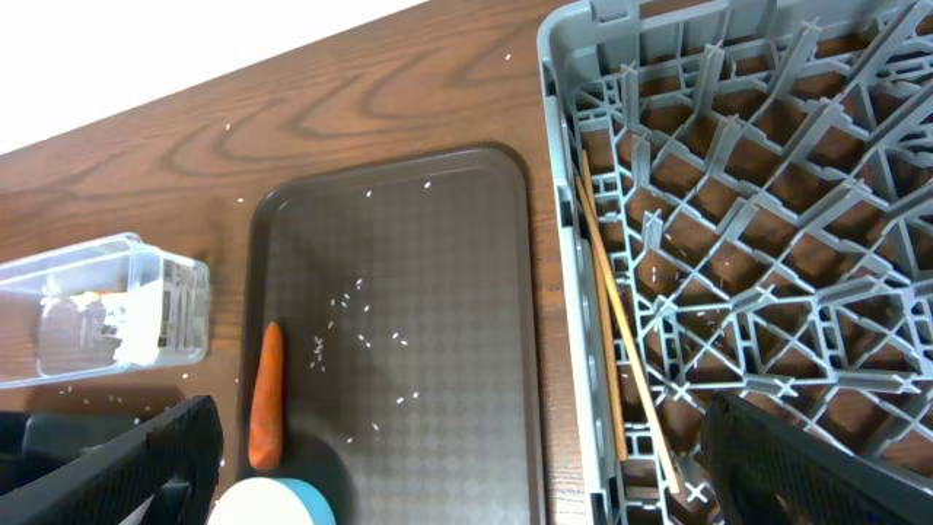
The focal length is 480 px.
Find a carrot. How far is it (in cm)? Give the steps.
Pixel: (267, 432)
Edge pixels: (264, 469), (267, 327)
Apparent size = √((267 - 264)² + (469 - 327)²) = 142 px
True size ≈ 13.2 cm
Distance from the camera = focal length · true size / apparent size = 480 · 13.2 / 142 = 44.6 cm
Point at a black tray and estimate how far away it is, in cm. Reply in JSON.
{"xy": [429, 239], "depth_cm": 44.4}
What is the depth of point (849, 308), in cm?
31.7
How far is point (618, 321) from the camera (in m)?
0.355
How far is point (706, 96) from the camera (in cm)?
35.6
